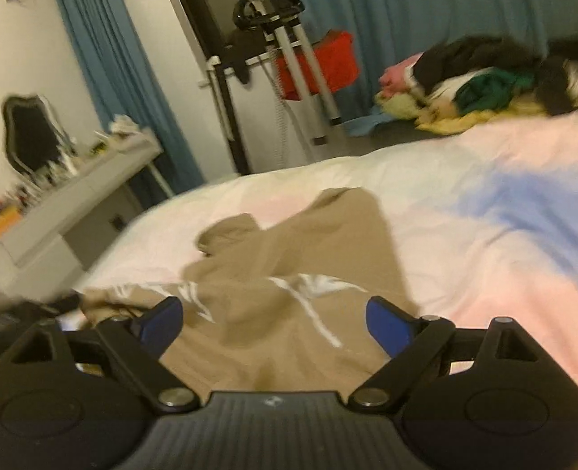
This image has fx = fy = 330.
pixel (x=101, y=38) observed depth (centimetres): 150.7
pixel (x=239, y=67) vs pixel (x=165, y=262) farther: pixel (x=239, y=67)
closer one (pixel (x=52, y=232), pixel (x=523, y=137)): pixel (x=523, y=137)
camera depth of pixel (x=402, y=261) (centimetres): 32.0
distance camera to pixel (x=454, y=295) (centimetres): 26.4
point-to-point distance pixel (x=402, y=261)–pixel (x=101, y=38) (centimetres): 209.6
